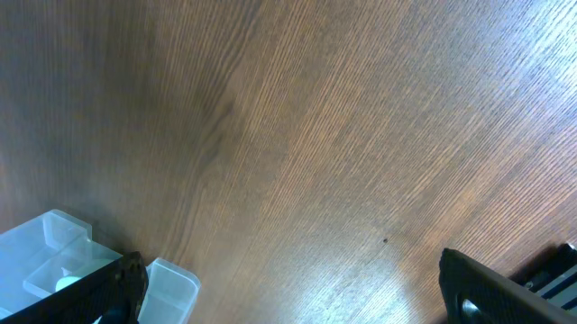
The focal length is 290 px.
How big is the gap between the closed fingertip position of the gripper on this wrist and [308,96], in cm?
17.9

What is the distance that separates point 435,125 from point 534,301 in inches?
7.58

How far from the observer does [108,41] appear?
27.3 centimetres

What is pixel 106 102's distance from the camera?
30.5 centimetres

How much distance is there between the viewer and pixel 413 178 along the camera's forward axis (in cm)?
25.8

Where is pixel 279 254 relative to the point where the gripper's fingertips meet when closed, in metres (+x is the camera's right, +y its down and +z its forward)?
(-0.008, 0.073, 0.243)

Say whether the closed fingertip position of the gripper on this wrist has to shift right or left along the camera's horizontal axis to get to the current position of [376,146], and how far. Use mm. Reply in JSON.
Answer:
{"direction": "right", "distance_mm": 79}

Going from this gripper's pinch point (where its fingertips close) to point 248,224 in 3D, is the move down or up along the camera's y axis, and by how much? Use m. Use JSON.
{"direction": "down", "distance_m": 0.037}

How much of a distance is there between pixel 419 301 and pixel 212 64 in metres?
0.324

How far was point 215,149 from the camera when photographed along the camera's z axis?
0.297 metres

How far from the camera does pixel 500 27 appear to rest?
0.195 meters

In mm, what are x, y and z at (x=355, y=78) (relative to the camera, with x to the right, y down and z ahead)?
(56, -66, 233)

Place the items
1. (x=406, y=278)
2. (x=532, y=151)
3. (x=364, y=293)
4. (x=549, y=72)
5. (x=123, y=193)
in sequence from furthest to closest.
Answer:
(x=123, y=193)
(x=364, y=293)
(x=406, y=278)
(x=532, y=151)
(x=549, y=72)

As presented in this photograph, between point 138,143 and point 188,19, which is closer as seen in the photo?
point 188,19

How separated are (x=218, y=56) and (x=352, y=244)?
0.226m

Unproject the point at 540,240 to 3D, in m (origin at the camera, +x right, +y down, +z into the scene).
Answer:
(0.223, 0.070, 0.254)

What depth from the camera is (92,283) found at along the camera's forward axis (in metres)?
0.074

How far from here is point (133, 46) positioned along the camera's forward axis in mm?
269

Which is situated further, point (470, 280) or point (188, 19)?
point (188, 19)

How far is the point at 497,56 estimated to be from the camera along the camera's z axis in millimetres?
203

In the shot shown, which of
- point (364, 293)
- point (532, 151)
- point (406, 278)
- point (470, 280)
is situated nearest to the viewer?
point (470, 280)

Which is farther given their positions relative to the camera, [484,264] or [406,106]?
[484,264]

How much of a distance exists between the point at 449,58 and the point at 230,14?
171 mm

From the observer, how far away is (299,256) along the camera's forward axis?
0.332m

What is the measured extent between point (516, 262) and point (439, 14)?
9.17 inches

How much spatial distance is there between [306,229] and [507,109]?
20.5 cm

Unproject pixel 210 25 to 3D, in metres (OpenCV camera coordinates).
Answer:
(-0.063, -0.113, 0.243)
